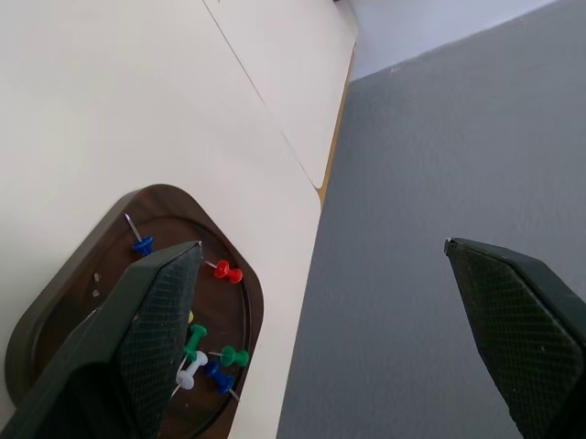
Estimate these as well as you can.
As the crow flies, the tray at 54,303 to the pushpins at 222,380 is 9.0 centimetres.
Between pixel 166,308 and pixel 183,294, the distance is 1.4 centimetres.
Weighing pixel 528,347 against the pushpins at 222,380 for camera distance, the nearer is pixel 528,347.
